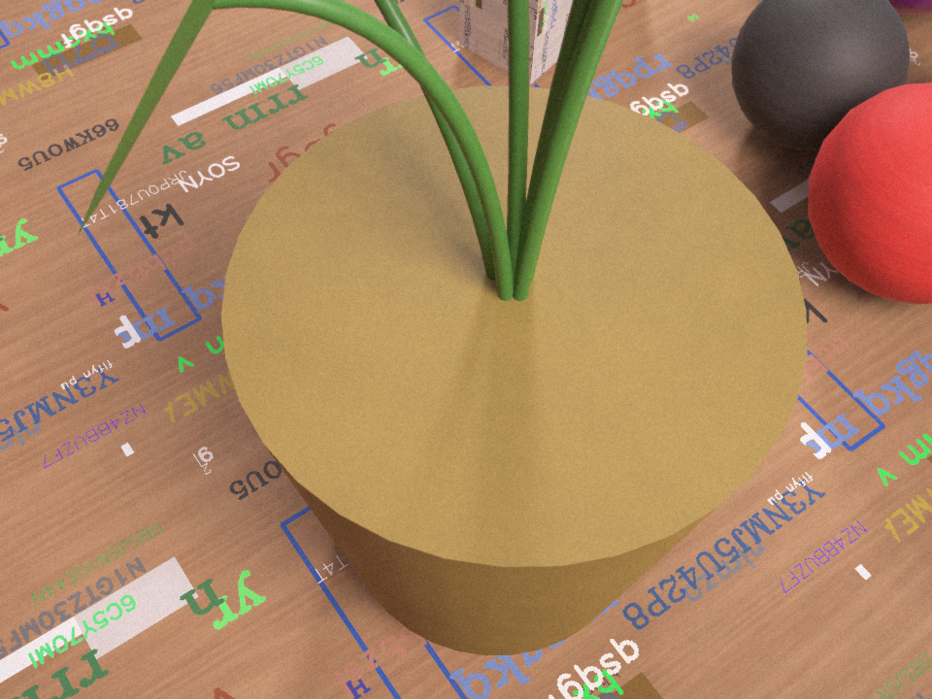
For this image, determine the depth of the ball at (815, 64). (Unit: millimeters) Number only. 407
How much distance separates the camera from the point at (622, 145)? (Unit: millimeters) Number only. 290
What is the depth value of the point at (650, 575)? (Unit: millimeters) Number only. 357
